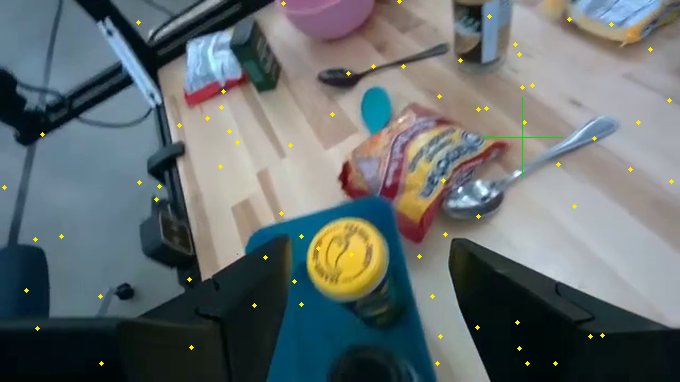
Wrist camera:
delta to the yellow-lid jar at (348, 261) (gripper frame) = left 6mm, down 53mm and forward 79mm
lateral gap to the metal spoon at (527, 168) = right 163mm
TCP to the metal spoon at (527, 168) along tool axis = 212mm
